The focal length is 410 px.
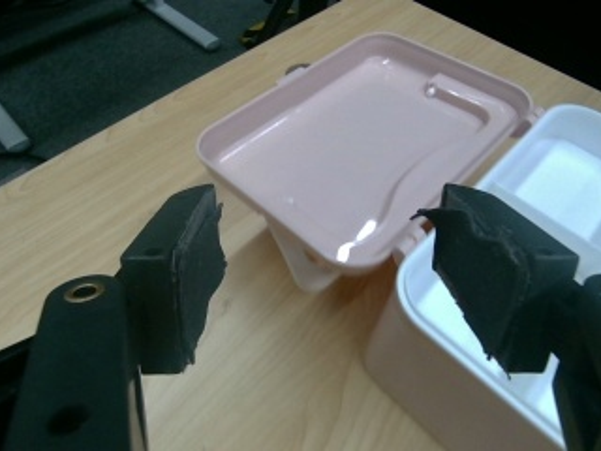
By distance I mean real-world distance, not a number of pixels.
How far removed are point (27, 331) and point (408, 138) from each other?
320 mm

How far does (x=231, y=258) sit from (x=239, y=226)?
0.034 meters

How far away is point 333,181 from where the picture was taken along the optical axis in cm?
26.4

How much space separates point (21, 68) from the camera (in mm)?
1503

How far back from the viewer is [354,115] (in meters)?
0.302

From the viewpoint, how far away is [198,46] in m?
1.626

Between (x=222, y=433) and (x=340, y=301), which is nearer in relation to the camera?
(x=222, y=433)

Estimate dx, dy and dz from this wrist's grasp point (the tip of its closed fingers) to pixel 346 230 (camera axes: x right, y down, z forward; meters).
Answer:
(0.022, 0.007, 0.132)

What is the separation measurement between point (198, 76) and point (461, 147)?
1.442 meters

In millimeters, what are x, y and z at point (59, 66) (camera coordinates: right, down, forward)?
(-906, -596, 1519)

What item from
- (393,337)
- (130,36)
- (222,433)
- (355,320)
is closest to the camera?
(393,337)

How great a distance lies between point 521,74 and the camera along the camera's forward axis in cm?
52.4

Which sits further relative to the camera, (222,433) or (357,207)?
(222,433)

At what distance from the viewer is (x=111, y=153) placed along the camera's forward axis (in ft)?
1.375

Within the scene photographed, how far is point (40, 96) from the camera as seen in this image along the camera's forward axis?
4.680 ft

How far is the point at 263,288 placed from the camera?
1.116 ft

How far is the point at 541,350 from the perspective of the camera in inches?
3.13

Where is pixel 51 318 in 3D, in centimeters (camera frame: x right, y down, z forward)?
(-4.0, 1.5, 6.5)

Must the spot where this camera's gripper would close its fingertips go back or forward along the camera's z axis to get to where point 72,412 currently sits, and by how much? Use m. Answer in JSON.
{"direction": "back", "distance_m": 0.058}

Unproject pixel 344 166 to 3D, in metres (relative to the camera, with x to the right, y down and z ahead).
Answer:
(0.029, -0.039, 0.271)

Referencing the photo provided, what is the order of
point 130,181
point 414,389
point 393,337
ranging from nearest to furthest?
1. point 393,337
2. point 414,389
3. point 130,181

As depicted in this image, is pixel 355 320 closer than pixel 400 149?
No

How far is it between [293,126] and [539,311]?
0.243 m

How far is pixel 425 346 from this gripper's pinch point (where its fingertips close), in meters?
0.129

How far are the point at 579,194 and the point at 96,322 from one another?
309 mm

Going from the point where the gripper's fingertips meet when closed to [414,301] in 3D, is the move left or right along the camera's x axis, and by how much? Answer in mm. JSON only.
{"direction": "right", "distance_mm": 56}

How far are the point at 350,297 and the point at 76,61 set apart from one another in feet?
5.413
